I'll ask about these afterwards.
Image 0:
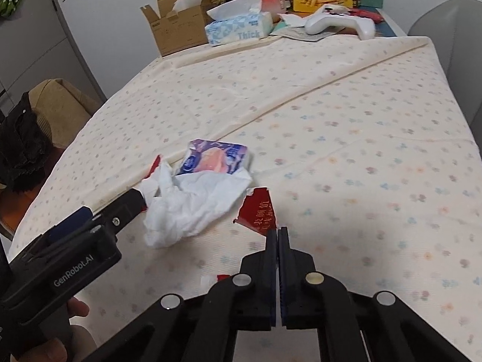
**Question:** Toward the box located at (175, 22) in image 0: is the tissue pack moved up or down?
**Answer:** up

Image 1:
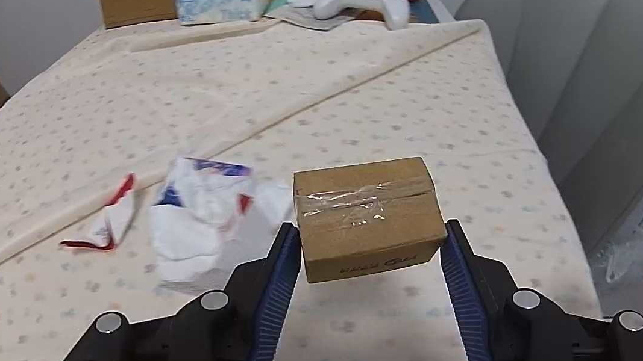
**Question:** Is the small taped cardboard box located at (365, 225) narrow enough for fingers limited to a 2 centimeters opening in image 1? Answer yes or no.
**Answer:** No.

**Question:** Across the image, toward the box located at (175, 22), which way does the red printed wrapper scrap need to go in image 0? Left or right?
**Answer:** left

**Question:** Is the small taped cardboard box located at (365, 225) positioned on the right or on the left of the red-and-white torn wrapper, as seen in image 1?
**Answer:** right

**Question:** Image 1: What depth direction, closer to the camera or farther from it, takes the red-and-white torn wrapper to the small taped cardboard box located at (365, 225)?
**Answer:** closer

